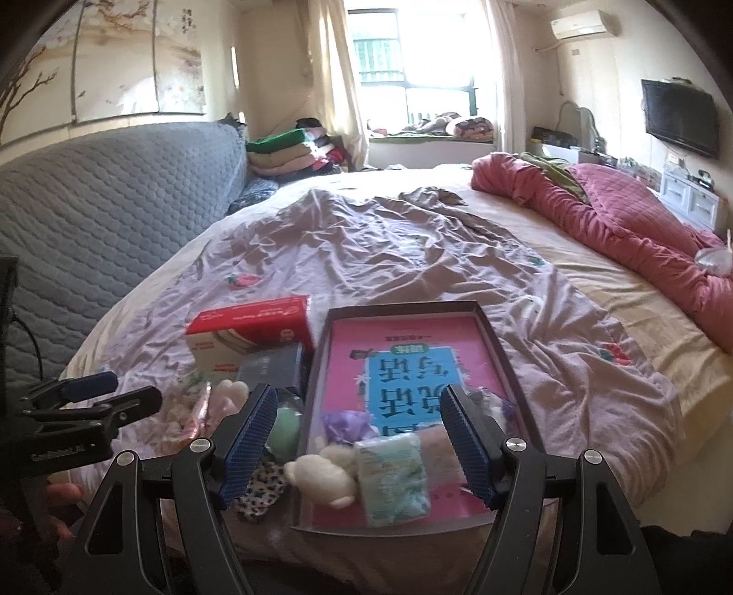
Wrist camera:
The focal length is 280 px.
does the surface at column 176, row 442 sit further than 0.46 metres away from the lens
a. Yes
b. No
b.
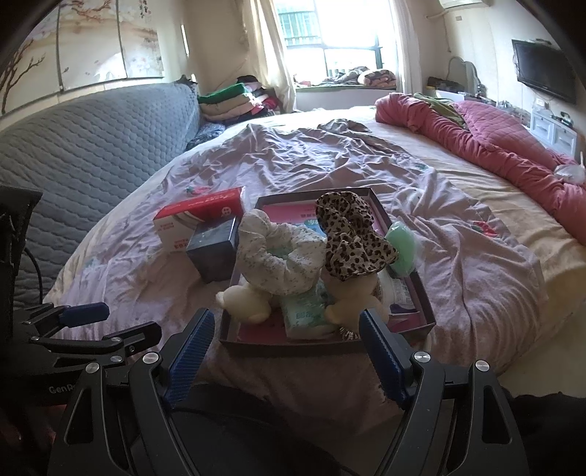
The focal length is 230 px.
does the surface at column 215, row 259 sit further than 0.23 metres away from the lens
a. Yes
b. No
a.
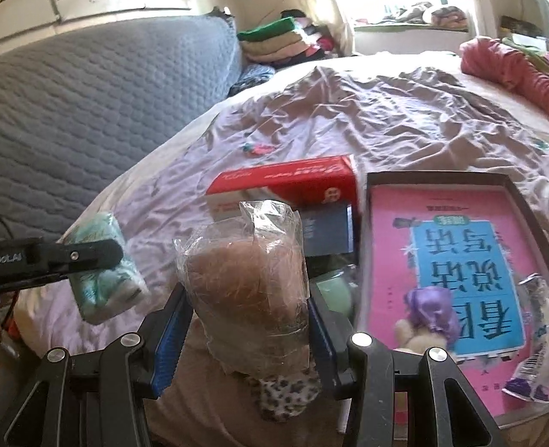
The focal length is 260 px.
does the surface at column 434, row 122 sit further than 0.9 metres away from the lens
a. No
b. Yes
a.
